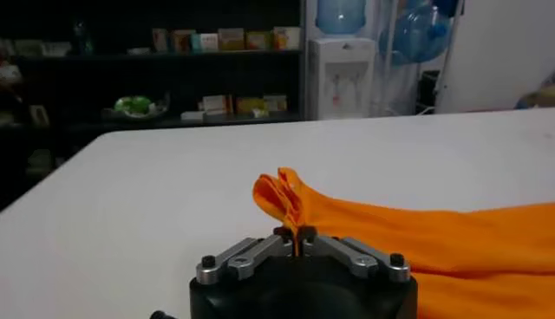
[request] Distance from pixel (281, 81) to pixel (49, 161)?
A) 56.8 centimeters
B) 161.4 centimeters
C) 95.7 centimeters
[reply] B)
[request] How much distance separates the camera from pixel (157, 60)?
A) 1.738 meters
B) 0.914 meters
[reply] A)
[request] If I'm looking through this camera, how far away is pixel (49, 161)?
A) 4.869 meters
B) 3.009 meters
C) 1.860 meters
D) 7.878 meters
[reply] C)
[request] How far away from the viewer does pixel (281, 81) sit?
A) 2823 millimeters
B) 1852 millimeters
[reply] B)
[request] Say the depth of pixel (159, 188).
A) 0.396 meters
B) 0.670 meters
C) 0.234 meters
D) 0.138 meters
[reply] A)
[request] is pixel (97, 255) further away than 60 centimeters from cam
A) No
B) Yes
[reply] A)
